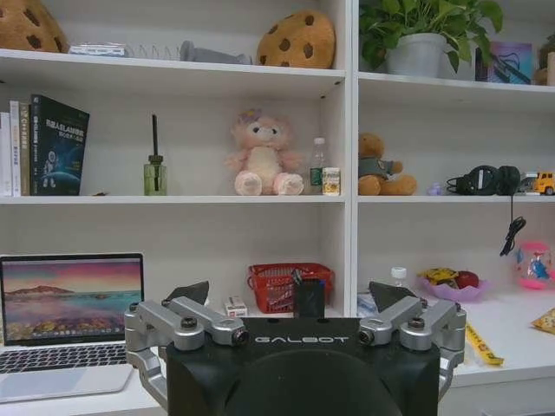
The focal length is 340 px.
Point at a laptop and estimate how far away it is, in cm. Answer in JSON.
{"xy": [64, 302], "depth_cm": 75.8}
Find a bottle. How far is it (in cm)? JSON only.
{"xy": [318, 155], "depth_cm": 105.4}
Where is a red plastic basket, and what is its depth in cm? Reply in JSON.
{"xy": [270, 281], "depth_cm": 96.6}
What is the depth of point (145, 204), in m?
1.084
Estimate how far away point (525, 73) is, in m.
1.114
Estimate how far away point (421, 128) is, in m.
1.242
